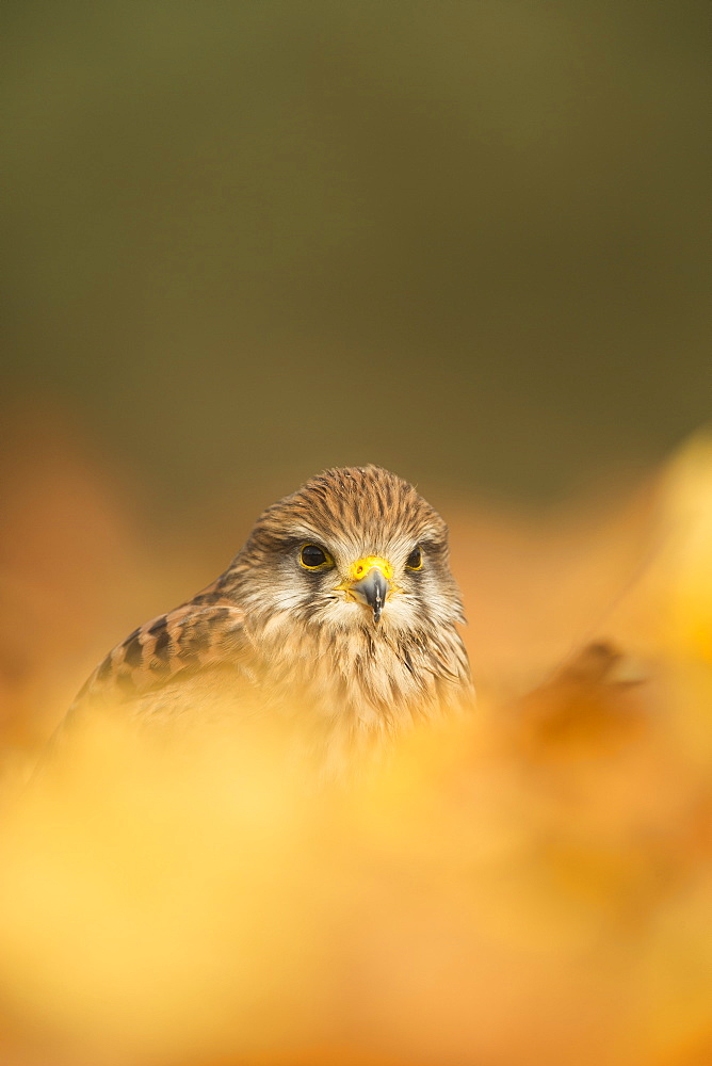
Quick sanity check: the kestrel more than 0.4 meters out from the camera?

No.

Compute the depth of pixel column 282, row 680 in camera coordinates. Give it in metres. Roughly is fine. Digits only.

0.23

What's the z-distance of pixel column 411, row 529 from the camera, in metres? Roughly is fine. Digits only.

0.25

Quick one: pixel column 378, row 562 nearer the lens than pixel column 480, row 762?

No.

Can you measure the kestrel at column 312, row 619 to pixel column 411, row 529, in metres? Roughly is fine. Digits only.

0.03

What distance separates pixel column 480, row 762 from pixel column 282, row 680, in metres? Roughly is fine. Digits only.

0.10

